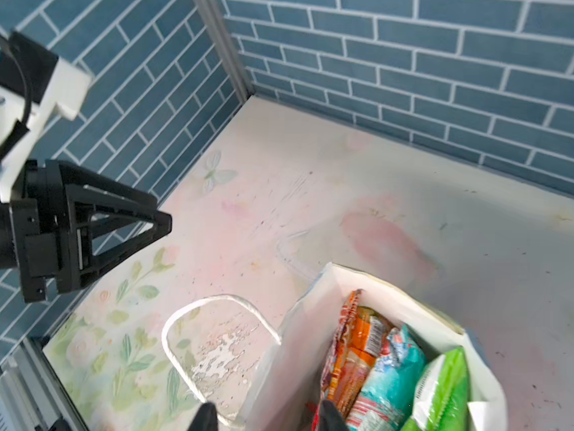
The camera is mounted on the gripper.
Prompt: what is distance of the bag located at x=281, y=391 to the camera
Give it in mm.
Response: 305 millimetres

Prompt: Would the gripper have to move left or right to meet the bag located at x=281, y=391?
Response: right

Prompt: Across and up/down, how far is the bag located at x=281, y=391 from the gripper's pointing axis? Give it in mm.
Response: right by 20 millimetres / down by 176 millimetres

